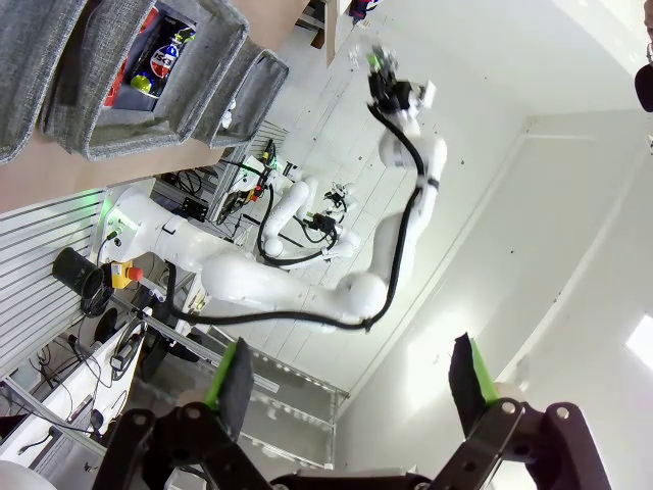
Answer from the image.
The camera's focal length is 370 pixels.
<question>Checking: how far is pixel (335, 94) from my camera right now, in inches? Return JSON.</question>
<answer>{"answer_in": 132.6}</answer>
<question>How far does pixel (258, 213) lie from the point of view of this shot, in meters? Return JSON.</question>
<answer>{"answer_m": 2.577}</answer>
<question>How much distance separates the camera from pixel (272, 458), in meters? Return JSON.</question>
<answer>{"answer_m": 3.027}</answer>
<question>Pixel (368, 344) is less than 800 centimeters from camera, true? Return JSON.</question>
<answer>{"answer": true}</answer>
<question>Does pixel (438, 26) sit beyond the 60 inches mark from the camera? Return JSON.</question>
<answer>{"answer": true}</answer>
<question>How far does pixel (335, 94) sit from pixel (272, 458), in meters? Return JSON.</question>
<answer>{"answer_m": 3.500}</answer>
